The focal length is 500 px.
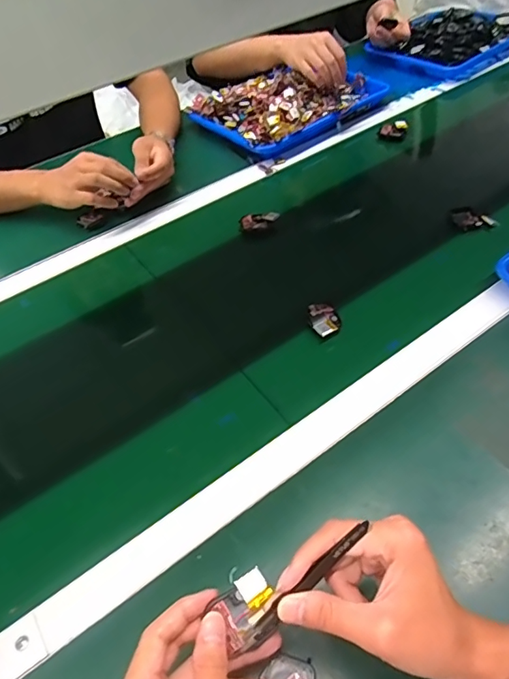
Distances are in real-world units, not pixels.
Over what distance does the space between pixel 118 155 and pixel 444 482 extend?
2.909 feet

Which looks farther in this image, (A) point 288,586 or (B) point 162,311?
(B) point 162,311

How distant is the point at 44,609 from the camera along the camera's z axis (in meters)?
0.408

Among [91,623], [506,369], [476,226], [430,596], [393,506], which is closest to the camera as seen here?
[430,596]

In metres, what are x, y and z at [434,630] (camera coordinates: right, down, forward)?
(0.110, 0.177, 0.302)

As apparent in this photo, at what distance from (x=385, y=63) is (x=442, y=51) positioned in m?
0.114

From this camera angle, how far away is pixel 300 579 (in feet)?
1.043

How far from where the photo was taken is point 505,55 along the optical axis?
103.8cm

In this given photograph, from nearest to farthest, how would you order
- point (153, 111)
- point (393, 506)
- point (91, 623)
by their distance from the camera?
point (91, 623), point (393, 506), point (153, 111)

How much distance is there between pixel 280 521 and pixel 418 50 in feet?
3.445

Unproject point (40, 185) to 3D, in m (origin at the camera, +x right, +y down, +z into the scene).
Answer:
(-0.319, -0.229, 0.737)

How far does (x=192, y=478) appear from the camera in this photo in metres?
0.504

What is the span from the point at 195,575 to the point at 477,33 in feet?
3.899

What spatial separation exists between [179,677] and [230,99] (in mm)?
921

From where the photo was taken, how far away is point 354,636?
0.297 m

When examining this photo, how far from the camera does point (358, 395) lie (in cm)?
52.0

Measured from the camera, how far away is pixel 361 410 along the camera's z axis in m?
0.507

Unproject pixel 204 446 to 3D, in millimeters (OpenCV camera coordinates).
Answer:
(-51, 110, 510)

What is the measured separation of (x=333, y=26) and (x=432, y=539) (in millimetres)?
1317

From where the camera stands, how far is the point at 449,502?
17.37 inches

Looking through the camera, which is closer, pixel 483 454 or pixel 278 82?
pixel 483 454

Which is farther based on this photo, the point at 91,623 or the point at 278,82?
the point at 278,82

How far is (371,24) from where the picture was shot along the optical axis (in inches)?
41.01
